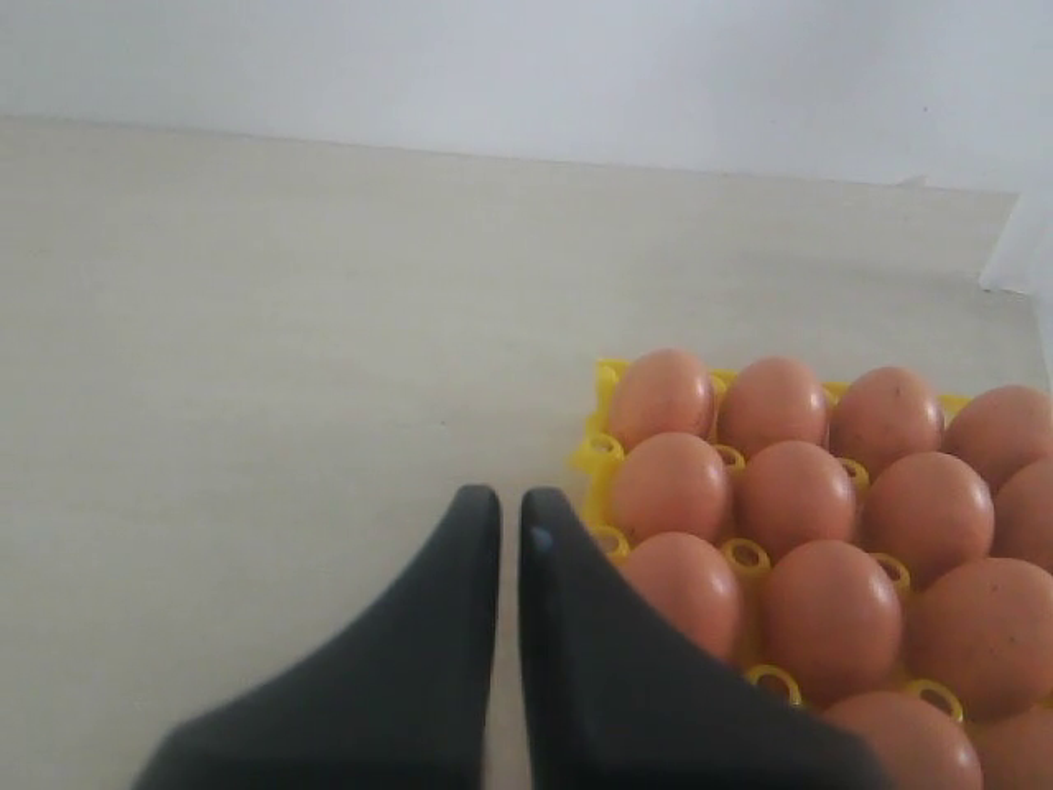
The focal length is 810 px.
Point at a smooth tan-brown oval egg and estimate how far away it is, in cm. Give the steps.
Position in the image: (670, 486)
Endpoints: (611, 487), (729, 487)
Apparent span = 729 - 611 = 118 px
Actual span: about 4.1 cm
Distance = focal length * actual span / apparent span = 810 * 4.1 / 118 = 28.1 cm
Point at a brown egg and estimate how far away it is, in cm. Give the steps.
Position in the image: (981, 624)
Endpoints: (978, 560), (978, 720)
Apparent span = 720 - 560 = 160 px
Actual span: about 4.7 cm
Distance = focal length * actual span / apparent span = 810 * 4.7 / 160 = 23.8 cm
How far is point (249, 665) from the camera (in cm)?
28.5
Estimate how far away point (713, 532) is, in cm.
27.8
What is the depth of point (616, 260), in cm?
54.3
